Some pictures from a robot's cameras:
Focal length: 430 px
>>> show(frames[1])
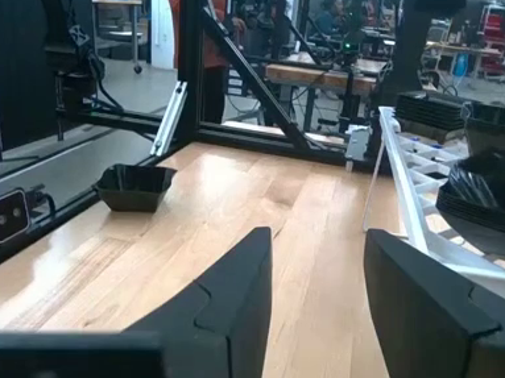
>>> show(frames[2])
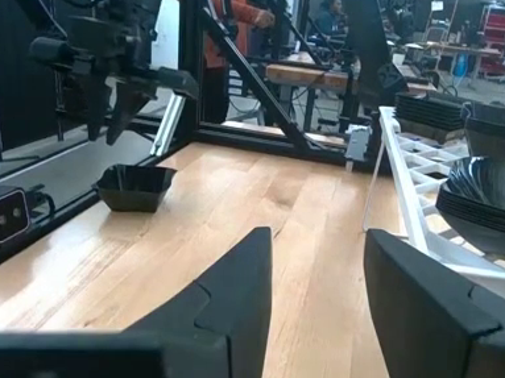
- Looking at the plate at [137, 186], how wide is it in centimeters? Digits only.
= 8
